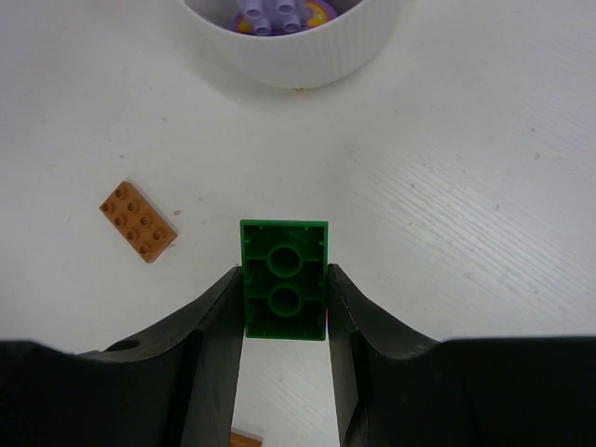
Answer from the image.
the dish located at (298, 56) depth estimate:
20.7 cm
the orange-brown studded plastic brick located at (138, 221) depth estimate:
29.1 cm
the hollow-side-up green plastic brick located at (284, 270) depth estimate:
13.5 cm
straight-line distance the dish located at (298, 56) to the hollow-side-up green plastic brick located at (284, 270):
13.4 cm
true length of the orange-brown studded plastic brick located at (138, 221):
6.6 cm
